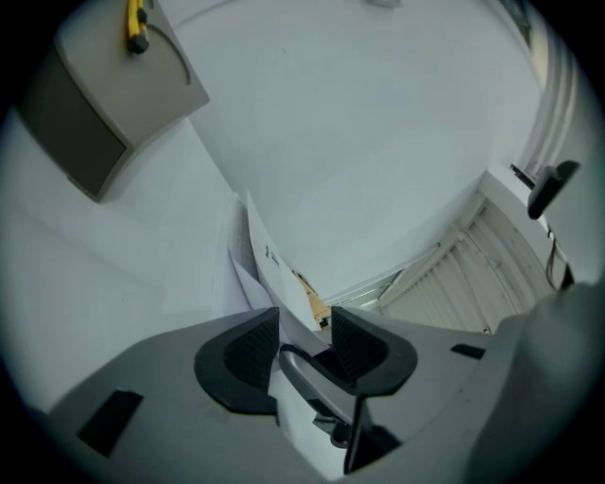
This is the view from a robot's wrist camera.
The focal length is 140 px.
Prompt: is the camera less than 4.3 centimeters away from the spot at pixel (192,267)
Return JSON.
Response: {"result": false}

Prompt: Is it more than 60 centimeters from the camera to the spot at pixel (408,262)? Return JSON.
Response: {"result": true}

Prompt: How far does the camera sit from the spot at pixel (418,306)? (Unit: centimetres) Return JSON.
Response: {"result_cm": 257.5}

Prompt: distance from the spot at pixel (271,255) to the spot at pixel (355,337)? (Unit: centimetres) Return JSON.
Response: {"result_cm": 25.1}

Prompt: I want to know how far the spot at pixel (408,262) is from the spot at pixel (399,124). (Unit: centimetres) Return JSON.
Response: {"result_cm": 161.1}

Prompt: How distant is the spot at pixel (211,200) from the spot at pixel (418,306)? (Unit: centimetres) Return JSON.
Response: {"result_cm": 392.8}

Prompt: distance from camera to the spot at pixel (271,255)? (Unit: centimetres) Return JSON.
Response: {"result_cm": 29.8}

